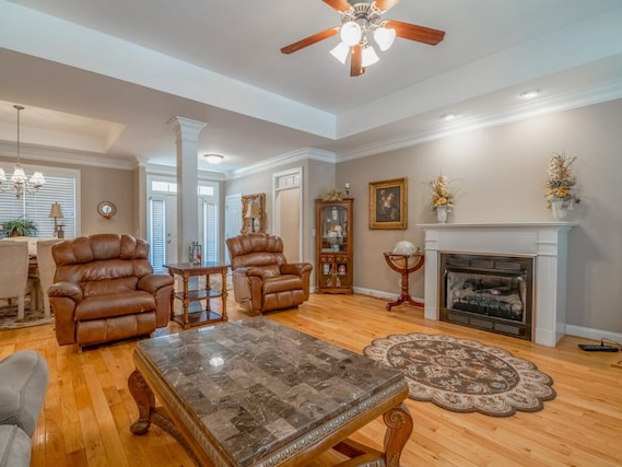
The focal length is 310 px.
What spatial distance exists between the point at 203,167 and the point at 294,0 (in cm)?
565

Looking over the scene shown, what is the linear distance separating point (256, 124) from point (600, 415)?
4.44 meters

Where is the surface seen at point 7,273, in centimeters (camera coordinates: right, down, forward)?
(-373, 50, 379)

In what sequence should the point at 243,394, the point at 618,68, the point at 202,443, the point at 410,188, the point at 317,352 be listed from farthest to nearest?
the point at 410,188 → the point at 618,68 → the point at 317,352 → the point at 243,394 → the point at 202,443

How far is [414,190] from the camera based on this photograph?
16.0ft

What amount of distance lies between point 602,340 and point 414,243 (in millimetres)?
2353

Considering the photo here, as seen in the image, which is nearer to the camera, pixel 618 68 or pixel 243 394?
pixel 243 394

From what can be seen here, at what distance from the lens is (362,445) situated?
154 centimetres

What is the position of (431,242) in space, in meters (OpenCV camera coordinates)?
(1.61, 0.12, 4.17)

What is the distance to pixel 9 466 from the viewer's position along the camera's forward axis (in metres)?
0.88

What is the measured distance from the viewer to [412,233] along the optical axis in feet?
16.1

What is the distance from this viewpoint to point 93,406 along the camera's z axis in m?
2.08

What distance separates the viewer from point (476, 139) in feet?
13.9

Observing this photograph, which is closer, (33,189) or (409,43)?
(409,43)

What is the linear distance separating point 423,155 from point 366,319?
2.63 metres

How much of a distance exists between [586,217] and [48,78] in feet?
18.9

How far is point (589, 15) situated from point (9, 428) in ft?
15.3

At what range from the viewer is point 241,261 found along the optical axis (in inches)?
185

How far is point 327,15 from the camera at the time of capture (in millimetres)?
2741

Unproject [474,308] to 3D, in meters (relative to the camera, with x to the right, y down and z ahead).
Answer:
(2.01, 0.92, 3.82)

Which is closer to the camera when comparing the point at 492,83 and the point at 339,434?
the point at 339,434

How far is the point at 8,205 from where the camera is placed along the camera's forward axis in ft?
18.0

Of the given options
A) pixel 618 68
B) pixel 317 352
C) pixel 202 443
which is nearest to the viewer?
pixel 202 443
